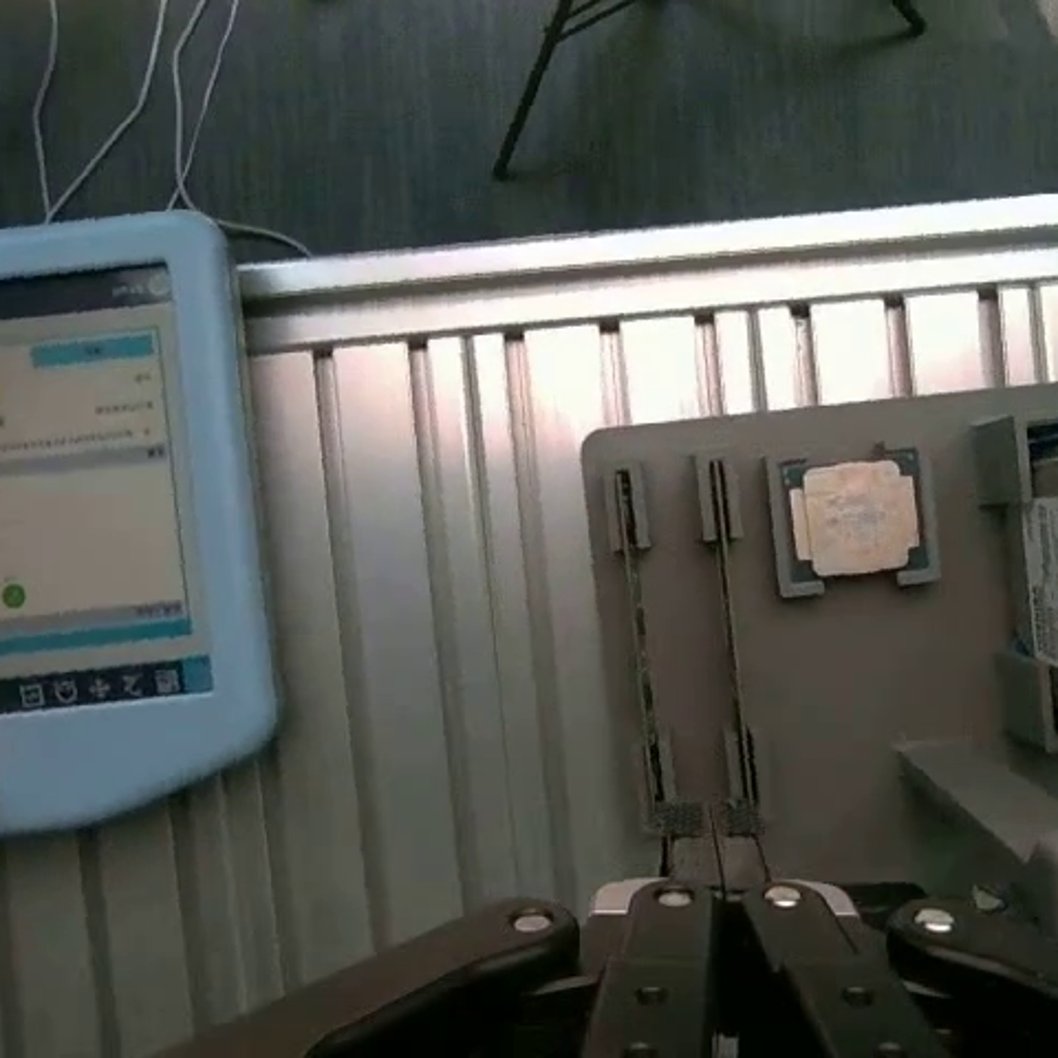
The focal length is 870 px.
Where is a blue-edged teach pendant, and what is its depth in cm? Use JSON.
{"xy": [65, 508], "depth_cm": 32.8}
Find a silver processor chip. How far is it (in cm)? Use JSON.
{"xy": [856, 523], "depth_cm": 34.1}
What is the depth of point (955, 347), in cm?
36.1
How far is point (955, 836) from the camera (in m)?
0.36
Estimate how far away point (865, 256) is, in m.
0.36
